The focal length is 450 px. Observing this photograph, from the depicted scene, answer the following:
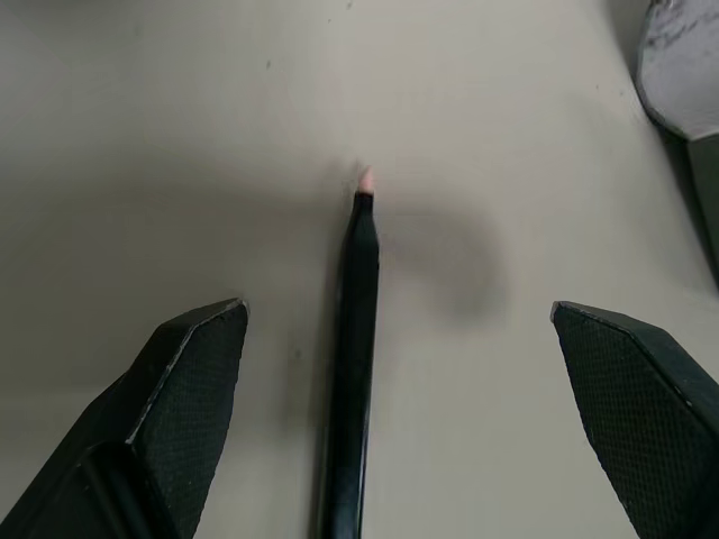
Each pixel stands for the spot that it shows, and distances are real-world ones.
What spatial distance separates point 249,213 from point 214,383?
0.043 m

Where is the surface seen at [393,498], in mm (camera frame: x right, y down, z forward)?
(8, 54, 107)

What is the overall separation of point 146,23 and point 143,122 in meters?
0.025

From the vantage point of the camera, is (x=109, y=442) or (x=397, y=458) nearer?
(x=109, y=442)

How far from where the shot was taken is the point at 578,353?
0.091 m

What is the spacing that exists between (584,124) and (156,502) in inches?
6.05

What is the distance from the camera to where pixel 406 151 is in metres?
0.120

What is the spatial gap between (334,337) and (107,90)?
0.250ft

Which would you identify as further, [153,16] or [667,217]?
[667,217]

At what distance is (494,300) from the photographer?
12.2cm

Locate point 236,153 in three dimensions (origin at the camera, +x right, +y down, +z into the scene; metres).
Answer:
(-0.030, -0.029, 0.106)

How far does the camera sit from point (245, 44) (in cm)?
11.0

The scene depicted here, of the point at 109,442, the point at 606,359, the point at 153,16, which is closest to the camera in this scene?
the point at 109,442

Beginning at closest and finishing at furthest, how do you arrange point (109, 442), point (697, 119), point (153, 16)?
point (109, 442) < point (153, 16) < point (697, 119)

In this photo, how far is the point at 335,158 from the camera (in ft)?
0.372

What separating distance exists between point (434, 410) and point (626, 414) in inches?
1.88

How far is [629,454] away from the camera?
0.241 ft

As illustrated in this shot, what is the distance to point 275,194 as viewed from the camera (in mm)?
108

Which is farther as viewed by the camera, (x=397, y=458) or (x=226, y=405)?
(x=397, y=458)

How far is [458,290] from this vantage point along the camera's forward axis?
0.119 meters

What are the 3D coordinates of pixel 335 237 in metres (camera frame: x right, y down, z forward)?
(-0.006, -0.009, 0.111)

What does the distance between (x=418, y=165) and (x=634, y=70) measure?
94 millimetres

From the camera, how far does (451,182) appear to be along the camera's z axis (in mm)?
123
